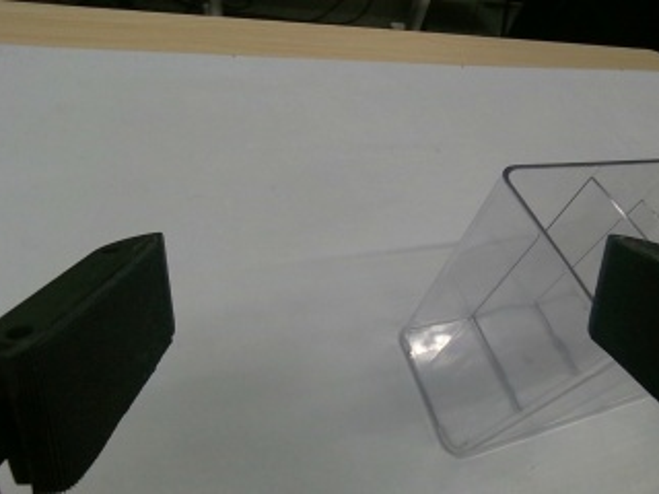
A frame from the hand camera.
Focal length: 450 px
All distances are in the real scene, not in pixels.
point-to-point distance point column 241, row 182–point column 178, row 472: 147 mm
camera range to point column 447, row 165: 295 mm
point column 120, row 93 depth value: 276 mm
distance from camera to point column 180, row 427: 167 mm
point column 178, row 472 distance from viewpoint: 157 mm
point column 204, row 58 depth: 318 mm
